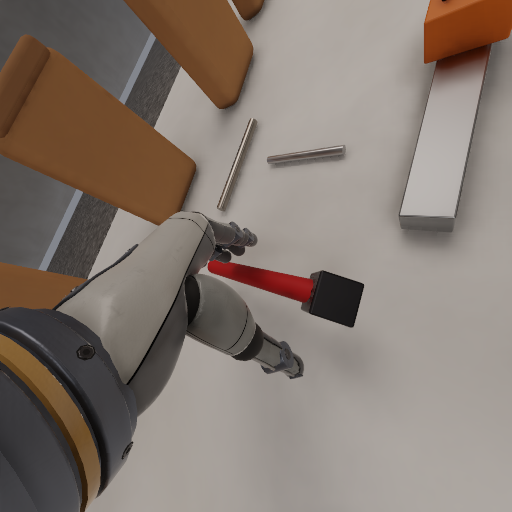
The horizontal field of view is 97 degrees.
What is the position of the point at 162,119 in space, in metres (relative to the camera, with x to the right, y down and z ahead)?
(-0.306, -0.447, 0.733)

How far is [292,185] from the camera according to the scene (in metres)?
0.323

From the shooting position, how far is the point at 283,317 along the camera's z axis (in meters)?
0.268

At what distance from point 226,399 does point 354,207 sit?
279mm

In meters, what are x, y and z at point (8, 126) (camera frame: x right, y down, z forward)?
(-0.306, -0.160, 0.277)

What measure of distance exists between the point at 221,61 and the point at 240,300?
20.18 inches

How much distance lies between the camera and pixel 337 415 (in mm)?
206

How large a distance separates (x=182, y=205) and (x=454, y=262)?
1.480ft

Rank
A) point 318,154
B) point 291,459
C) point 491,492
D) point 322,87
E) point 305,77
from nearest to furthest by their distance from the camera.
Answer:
point 491,492 < point 291,459 < point 318,154 < point 322,87 < point 305,77

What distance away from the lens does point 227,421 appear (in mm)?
268

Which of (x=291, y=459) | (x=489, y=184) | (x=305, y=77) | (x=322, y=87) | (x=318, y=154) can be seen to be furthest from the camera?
(x=305, y=77)

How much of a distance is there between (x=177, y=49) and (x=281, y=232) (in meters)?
0.384

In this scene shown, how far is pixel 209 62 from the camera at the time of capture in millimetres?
413

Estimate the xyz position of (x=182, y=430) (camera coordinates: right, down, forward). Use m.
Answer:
(-0.099, 0.235, 0.302)

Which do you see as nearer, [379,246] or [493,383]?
[493,383]

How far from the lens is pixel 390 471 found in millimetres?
175

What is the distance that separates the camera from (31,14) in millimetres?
3866

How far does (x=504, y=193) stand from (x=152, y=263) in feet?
0.895

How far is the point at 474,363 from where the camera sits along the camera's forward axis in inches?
6.58

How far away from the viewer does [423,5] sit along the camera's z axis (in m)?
0.289

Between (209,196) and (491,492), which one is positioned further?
(209,196)

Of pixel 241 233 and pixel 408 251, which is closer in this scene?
pixel 241 233

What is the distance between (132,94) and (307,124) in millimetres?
5631
